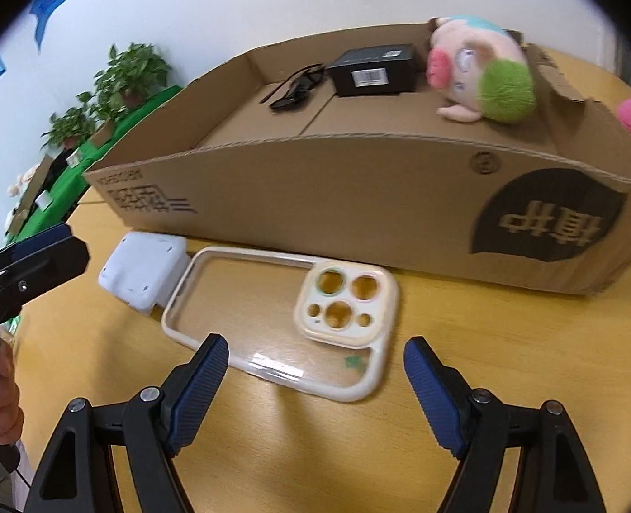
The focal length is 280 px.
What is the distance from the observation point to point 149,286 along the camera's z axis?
172 mm

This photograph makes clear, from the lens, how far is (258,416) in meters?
0.13

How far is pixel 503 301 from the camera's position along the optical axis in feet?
0.41

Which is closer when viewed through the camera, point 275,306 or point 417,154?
point 417,154

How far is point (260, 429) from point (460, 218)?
0.14 m

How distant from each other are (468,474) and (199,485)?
5.61 inches

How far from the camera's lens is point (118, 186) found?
192 millimetres

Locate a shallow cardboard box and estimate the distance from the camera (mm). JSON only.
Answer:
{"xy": [358, 201], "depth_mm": 119}

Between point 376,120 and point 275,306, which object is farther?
point 376,120

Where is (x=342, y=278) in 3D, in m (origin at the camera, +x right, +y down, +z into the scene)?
(0.015, 0.012, 0.152)

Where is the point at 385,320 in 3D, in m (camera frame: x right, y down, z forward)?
(0.034, 0.031, 0.130)

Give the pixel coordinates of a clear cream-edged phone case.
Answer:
(284, 321)

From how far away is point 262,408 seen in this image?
0.13 metres

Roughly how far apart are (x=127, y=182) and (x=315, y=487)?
241mm

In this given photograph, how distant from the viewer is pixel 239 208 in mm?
157

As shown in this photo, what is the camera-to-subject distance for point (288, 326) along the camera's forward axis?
15.3cm

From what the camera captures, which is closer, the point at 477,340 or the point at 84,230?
the point at 477,340

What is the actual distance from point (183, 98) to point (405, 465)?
423 mm

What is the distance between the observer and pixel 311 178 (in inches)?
4.60
